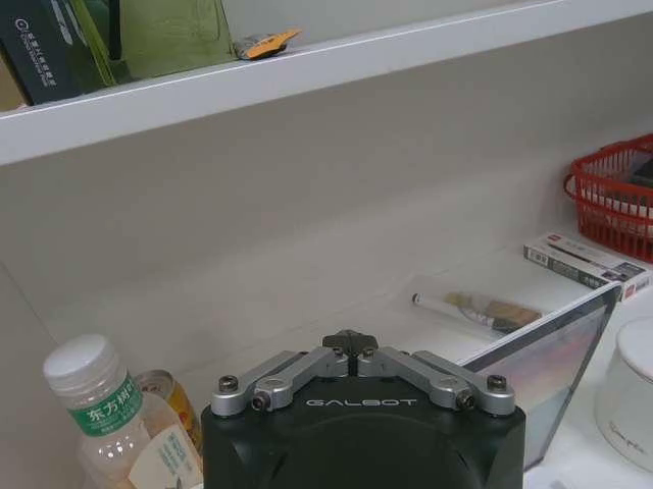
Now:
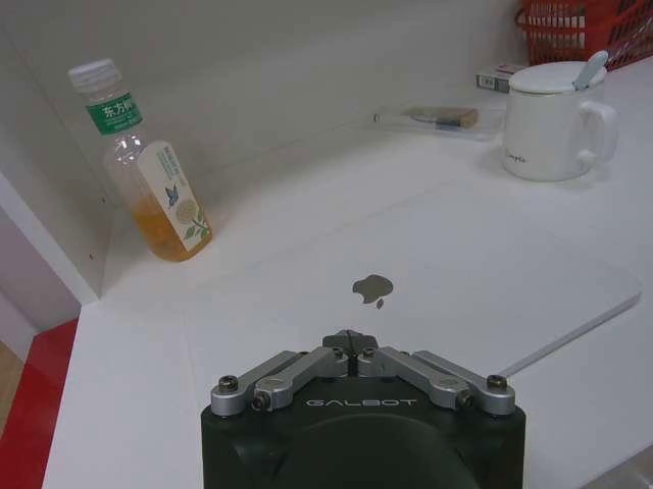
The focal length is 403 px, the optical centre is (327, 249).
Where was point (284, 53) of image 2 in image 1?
[314, 233]
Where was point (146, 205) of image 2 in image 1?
out of view
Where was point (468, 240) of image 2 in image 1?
out of view
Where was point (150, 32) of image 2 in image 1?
[160, 221]
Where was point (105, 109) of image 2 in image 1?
[91, 413]
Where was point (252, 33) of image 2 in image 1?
[279, 215]
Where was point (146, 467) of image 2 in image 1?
out of view
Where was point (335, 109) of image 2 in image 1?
[366, 284]
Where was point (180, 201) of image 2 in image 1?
out of view
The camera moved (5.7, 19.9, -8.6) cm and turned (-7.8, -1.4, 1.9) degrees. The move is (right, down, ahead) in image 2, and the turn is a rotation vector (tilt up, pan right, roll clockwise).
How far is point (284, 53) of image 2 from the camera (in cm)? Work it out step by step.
Match in image 1: (314, 233)
Lens distortion: small
Without the rotation = (314, 233) rotated by (7.8, 1.4, -1.9) degrees = (322, 178)
Parallax in y = 178 - 53 = 125 px
Pixels from centre = 178 - 249 = -71 px
Depth = (focal length * move down - pixels from centre * move ahead) / parallax = (403 * 19.9 - (-71) * (-8.6)) / 125 = (8019.7 - 610.6) / 125 = 7409.1 / 125 = 59.3 cm
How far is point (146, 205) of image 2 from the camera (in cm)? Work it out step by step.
Match in image 1: out of view, so can't triangulate
Depth ≈ 40.1 cm
